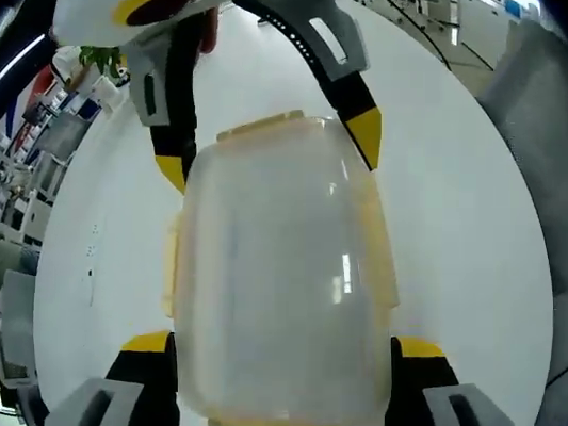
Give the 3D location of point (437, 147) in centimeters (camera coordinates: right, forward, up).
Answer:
(15.3, 18.2, 7.0)

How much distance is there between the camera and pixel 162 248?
0.233m

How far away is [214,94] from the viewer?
0.349 meters

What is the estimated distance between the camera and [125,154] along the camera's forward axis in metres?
0.387

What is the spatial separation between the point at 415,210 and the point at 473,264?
2.77 inches

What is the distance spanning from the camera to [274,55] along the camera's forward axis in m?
0.355

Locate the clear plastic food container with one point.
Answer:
[278,278]

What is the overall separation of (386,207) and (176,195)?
9.36 inches

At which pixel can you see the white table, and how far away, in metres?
[460,214], 0.149 metres

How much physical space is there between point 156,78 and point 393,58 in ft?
1.125

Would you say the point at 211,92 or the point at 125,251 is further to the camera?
the point at 211,92

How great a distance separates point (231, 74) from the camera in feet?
1.211

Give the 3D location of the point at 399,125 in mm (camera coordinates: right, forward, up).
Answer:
(122, 206, 97)

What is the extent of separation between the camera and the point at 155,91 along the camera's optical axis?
0.096m

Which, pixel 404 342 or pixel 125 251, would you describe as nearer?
pixel 404 342

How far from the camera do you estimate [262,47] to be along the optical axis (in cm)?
39.7

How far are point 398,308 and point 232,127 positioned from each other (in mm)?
279

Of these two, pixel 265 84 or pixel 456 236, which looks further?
pixel 265 84

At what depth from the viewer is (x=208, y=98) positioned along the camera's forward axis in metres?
0.350
